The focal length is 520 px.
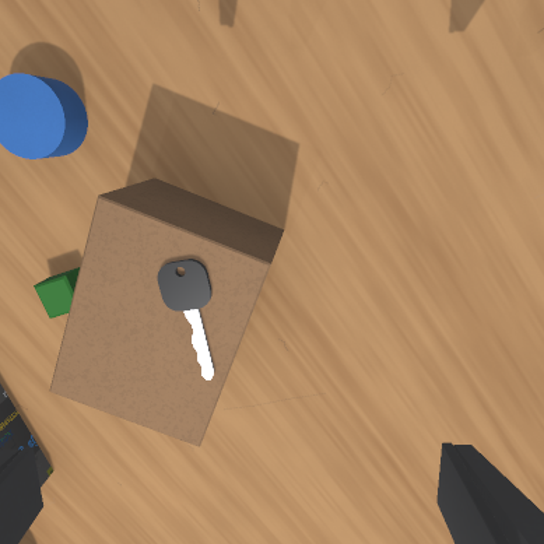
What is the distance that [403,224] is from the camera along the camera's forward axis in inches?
10.37

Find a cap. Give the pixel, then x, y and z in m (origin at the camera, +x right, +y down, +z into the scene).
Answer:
[37,116], at (-0.106, -0.070, 0.243)

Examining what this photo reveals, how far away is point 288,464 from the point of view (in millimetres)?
308

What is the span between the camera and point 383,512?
311 mm

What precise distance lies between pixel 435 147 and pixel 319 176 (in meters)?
0.06

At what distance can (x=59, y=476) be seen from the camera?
12.84 inches

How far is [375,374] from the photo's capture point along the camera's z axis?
0.29m

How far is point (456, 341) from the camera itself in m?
0.28

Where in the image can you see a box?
(132,318)

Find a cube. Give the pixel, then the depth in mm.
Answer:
[58, 292], 271 mm

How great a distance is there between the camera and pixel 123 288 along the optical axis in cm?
21.0

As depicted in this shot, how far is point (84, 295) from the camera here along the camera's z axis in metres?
0.21

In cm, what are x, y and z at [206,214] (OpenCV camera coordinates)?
(-2.9, -2.6, 23.7)

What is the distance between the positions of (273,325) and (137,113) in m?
0.13

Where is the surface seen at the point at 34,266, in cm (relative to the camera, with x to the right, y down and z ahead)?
(-13.1, -0.3, 28.9)

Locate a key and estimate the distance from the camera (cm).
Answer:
(189, 302), 20.5 cm

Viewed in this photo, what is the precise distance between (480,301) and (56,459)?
0.894 ft

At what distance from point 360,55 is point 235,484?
25.1 cm
